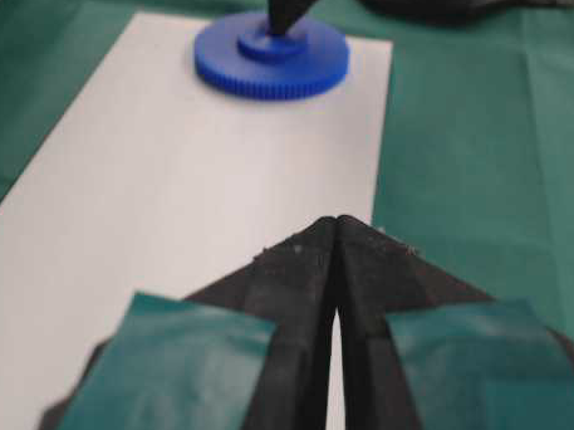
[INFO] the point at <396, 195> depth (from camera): 439 millimeters
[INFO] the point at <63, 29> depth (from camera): 585 millimeters
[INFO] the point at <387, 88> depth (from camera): 531 millimeters
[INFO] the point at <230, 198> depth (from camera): 428 millimeters
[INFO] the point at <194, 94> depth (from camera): 515 millimeters
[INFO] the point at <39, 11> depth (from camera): 606 millimeters
